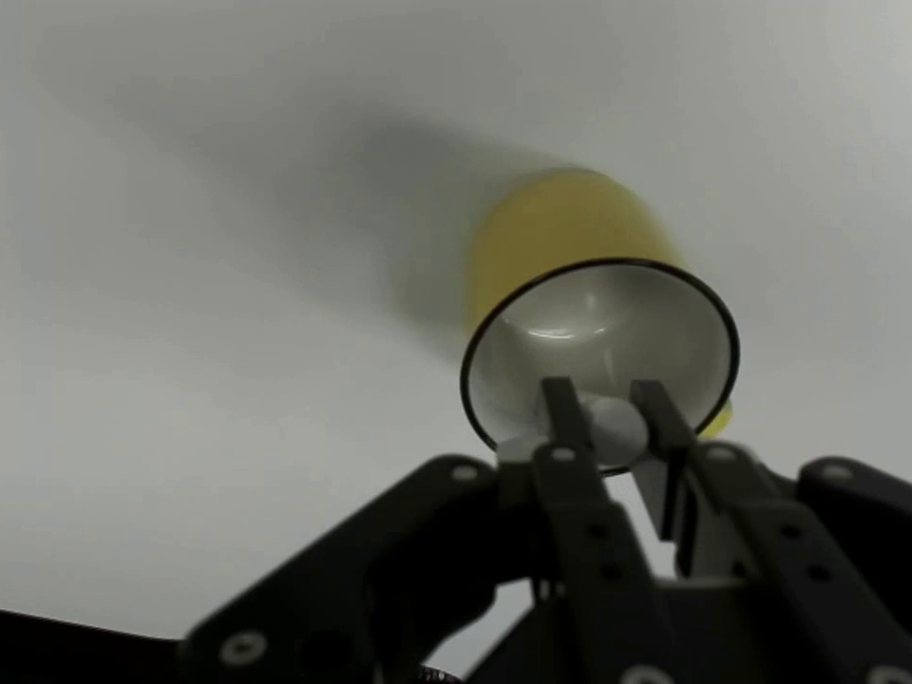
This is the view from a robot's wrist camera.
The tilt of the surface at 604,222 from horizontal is 83 deg.
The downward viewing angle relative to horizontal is 54 deg.
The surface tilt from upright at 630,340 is 11 deg.
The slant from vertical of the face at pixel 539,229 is 7 deg.
